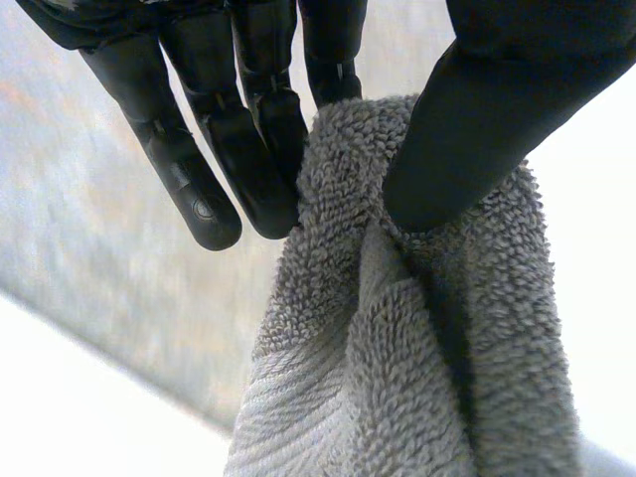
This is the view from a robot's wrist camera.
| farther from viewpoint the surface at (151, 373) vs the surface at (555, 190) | the surface at (151, 373) |
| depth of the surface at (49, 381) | 437 mm |
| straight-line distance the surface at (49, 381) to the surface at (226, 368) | 221 mm |
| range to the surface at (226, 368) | 579 mm |
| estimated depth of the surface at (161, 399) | 517 mm |
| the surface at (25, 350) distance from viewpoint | 452 mm |
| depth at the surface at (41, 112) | 497 mm |
